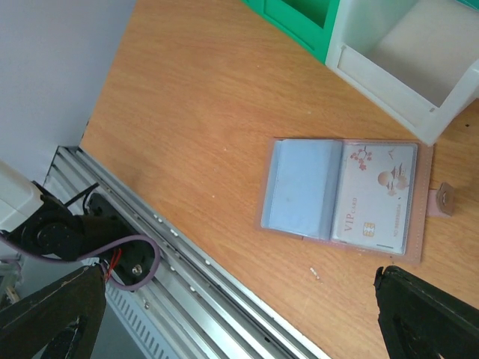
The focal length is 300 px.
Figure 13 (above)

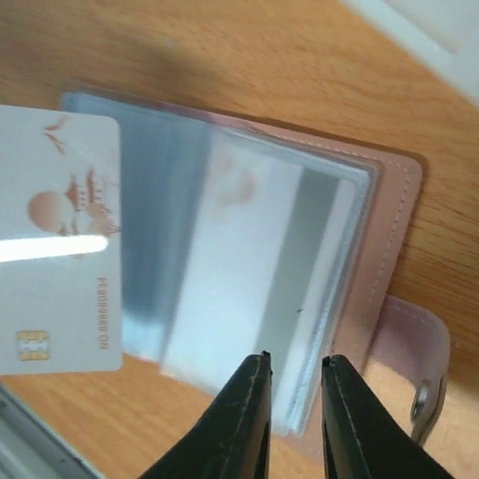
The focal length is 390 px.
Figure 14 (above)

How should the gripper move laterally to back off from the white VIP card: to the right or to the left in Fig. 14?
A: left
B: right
B
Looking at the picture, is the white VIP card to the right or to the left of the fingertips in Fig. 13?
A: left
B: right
B
